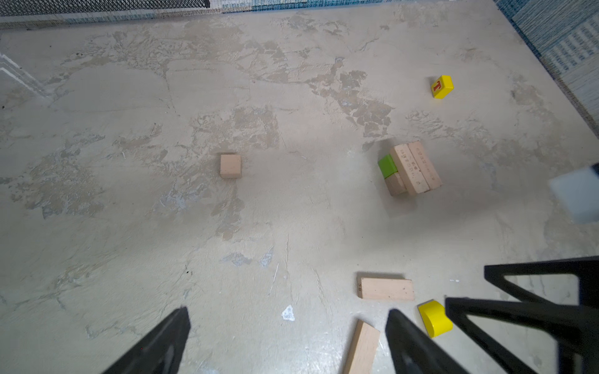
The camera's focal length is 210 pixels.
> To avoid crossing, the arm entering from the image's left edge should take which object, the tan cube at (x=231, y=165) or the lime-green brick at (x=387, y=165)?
the tan cube
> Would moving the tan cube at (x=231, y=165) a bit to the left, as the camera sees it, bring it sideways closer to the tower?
no
